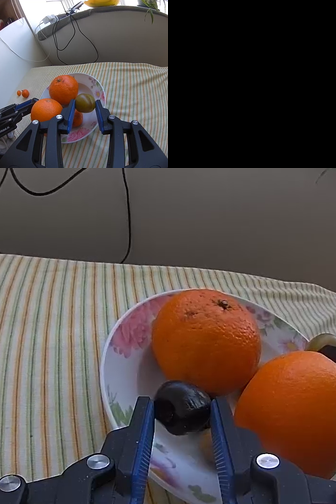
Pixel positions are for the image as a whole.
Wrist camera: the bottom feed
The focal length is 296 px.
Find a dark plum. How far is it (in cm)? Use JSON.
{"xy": [181, 407], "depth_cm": 11.1}
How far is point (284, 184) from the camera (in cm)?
46.3
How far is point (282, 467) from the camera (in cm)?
7.3
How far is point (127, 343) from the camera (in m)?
0.187
